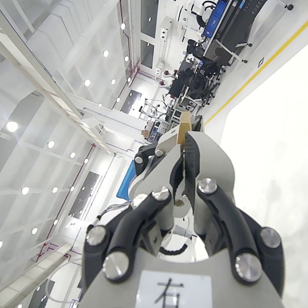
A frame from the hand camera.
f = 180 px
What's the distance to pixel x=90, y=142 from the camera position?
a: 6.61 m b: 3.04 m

a

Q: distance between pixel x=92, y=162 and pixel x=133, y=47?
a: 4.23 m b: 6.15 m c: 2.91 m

a

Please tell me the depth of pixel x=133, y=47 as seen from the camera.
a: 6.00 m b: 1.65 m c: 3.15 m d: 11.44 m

a

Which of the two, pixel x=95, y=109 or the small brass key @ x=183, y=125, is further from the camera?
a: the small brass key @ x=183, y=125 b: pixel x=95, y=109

b

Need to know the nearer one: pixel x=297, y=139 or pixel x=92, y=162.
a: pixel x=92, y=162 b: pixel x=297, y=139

b

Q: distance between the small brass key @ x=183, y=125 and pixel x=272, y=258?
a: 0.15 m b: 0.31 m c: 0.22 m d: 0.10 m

d

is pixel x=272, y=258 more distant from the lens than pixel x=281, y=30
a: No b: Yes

a

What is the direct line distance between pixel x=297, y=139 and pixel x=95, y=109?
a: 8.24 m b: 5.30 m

b

